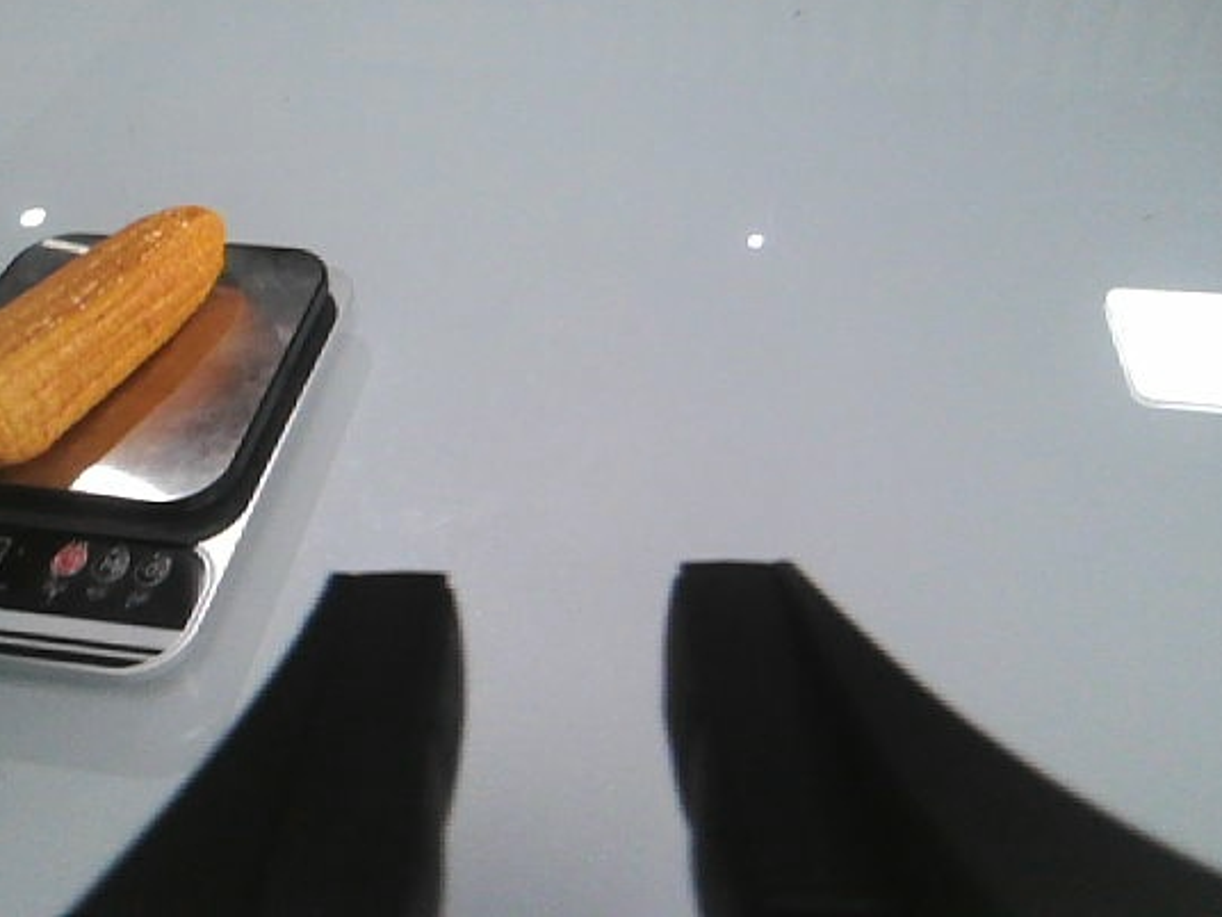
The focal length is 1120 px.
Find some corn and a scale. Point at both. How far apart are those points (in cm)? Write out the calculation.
Corn: at (26, 375), depth ≈ 37.3 cm
Scale: at (80, 557), depth ≈ 37.6 cm
Difference in the image plane ≈ 6.3 cm
Depth difference = 37.6 - 37.3 = 0.3 cm
Total distance = √(difference in the image plane² + depth difference²) = √(6.3² + 0.3²) = 6.3 cm
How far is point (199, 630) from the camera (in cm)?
35.5
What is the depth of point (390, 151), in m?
0.604
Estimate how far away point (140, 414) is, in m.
0.406
